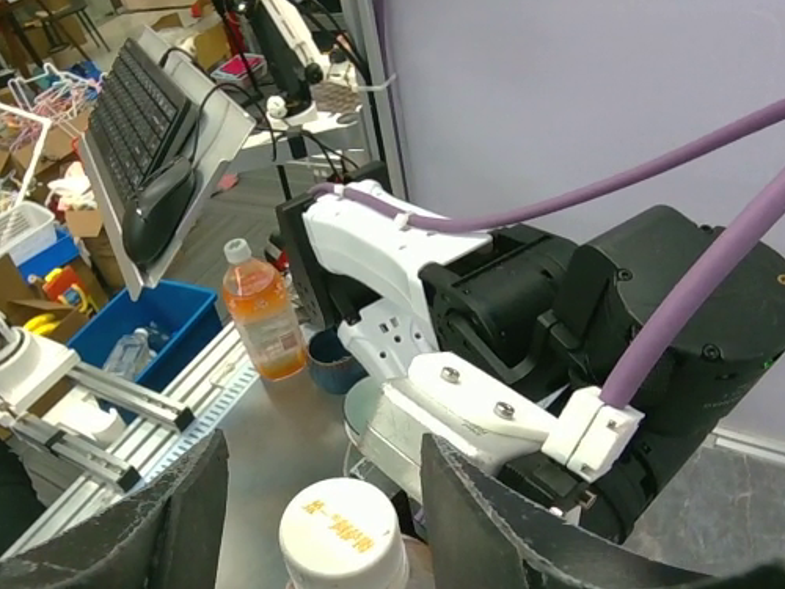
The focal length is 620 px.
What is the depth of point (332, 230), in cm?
43.1
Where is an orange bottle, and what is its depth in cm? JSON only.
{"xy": [258, 300], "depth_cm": 77.1}
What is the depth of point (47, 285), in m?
2.278
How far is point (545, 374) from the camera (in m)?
0.260
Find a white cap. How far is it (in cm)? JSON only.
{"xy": [341, 539], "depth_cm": 14.5}
